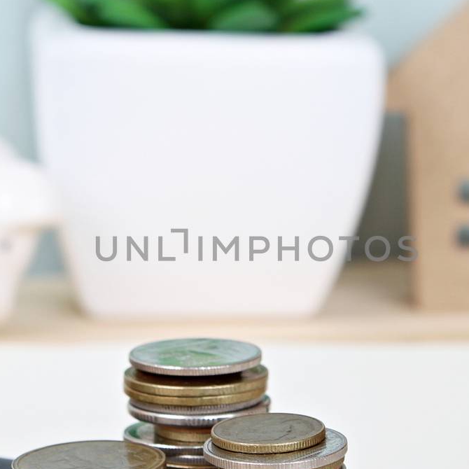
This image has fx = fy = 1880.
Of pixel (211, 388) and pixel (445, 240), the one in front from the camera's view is pixel (211, 388).
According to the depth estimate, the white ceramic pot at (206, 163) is 20 inches from the camera.
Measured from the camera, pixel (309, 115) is 20 inches away.
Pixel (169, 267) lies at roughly 20 inches from the camera.
